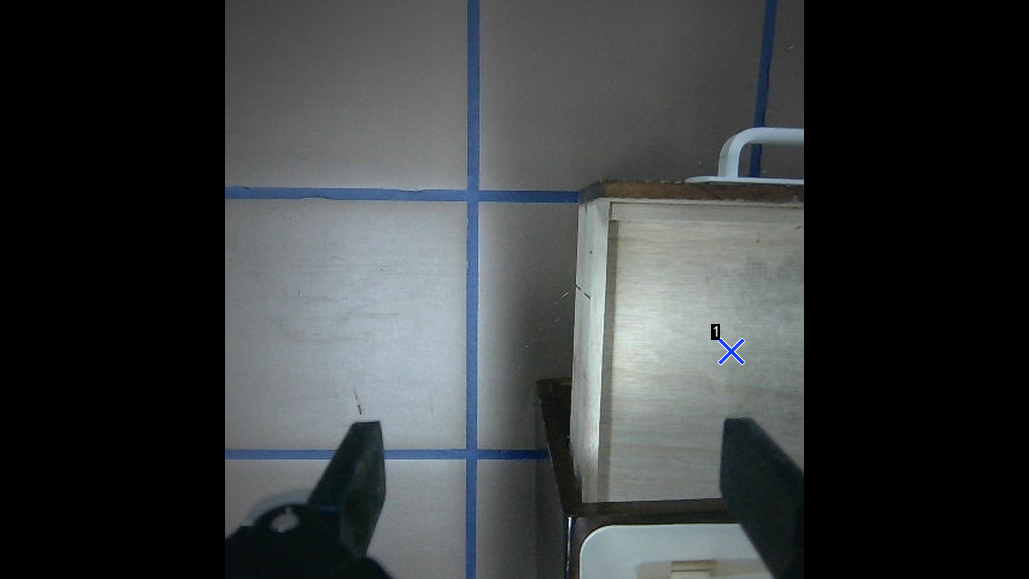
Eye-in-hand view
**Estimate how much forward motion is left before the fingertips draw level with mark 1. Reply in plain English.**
0.217 m or so.

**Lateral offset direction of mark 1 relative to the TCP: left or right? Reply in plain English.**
right

